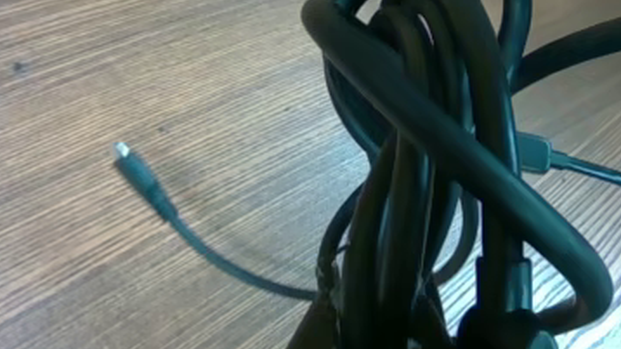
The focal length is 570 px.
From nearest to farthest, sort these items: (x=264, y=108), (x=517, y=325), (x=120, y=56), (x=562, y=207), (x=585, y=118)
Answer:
(x=517, y=325), (x=120, y=56), (x=264, y=108), (x=562, y=207), (x=585, y=118)

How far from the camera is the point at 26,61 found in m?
0.323

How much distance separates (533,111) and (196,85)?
30.6 centimetres

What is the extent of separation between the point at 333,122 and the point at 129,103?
0.136m

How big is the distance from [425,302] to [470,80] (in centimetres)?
3.5

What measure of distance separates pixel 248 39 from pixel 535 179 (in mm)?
275

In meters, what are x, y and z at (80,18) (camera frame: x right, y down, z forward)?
(-0.134, -0.093, 0.340)

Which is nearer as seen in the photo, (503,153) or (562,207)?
(503,153)

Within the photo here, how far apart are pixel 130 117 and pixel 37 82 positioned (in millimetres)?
52

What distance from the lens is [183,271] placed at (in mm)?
337

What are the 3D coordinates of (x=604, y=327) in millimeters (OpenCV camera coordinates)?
(258, 134, 479)

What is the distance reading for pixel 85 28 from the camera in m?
0.340

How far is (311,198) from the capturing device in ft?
1.250

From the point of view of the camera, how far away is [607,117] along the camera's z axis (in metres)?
0.544

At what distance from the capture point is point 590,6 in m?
0.574

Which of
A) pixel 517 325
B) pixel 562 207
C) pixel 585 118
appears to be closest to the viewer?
pixel 517 325

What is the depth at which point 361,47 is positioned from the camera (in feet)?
0.294

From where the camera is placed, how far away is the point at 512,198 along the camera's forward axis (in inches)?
3.15

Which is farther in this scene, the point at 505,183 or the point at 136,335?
the point at 136,335

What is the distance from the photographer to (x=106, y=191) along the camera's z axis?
32.8 cm

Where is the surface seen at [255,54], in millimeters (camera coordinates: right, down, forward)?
(-36, -82, 385)

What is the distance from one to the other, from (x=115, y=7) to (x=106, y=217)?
0.128 m

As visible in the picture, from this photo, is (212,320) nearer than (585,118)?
Yes
